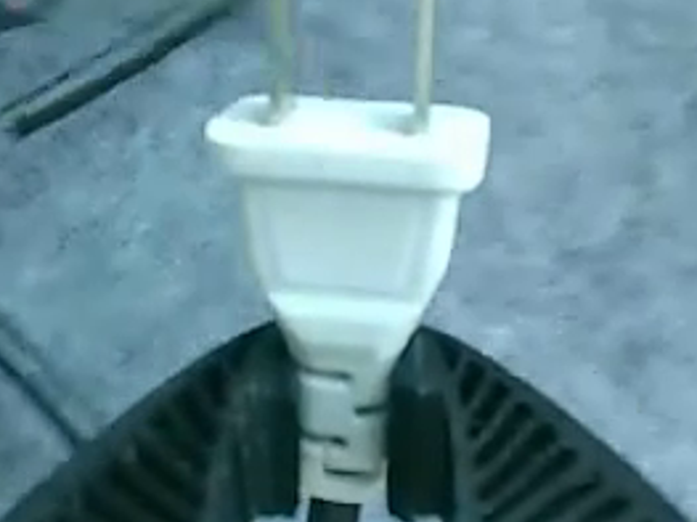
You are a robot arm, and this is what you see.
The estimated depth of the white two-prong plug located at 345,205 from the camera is 103 mm.
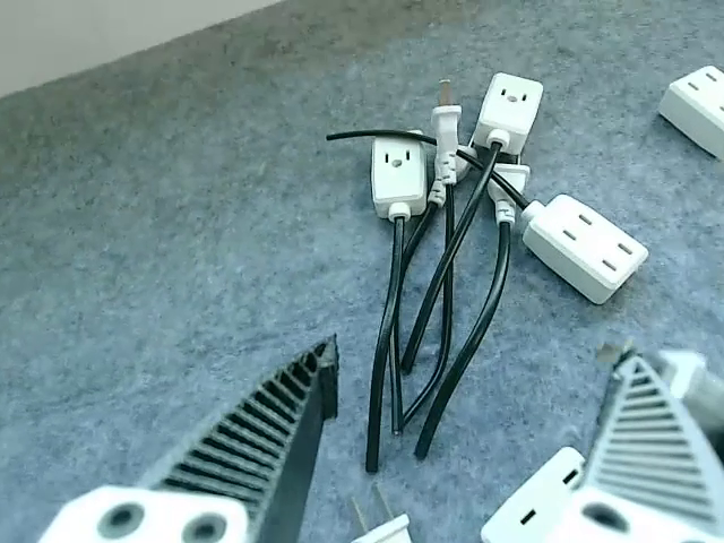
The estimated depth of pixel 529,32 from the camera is 342 mm.
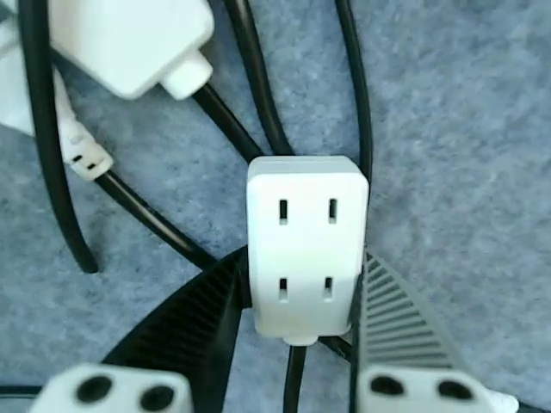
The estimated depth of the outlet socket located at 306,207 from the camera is 99 mm.
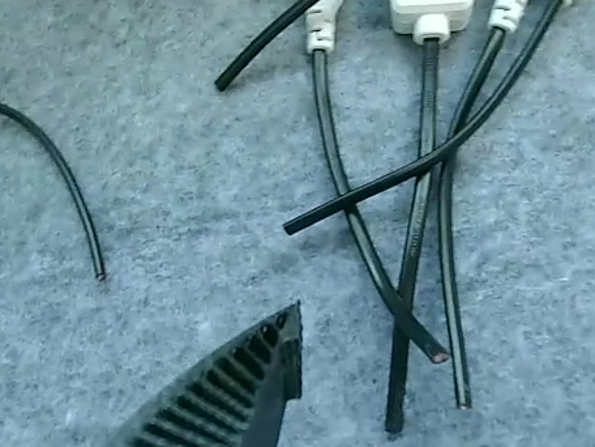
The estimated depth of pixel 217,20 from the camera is 236 mm.
